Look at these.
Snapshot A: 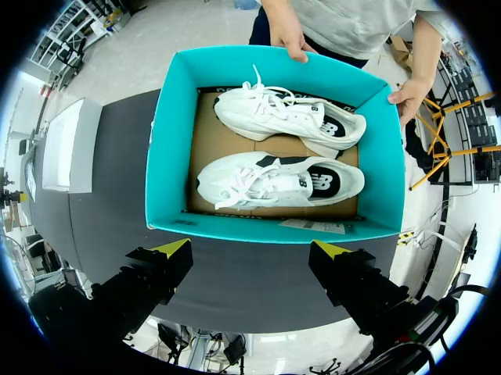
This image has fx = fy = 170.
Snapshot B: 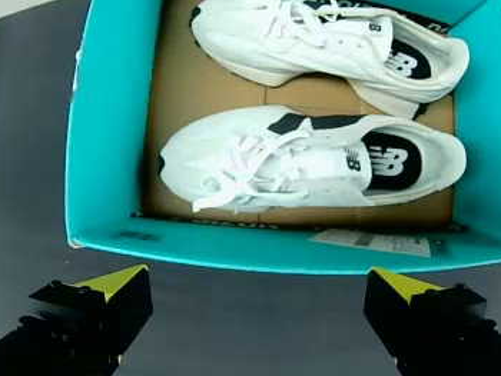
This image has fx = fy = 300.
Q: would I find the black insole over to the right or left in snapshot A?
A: right
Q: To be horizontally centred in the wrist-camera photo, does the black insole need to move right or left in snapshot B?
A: left
